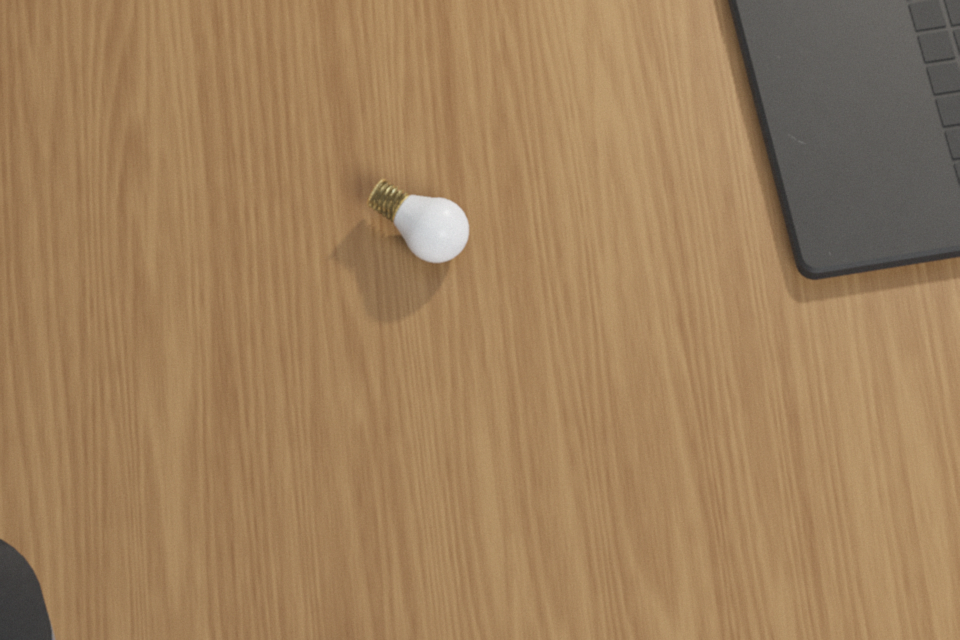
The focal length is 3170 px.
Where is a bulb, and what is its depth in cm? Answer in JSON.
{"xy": [422, 221], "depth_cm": 156.2}
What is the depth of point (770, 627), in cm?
151.0
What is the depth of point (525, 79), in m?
1.632
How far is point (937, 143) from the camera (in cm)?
161.0
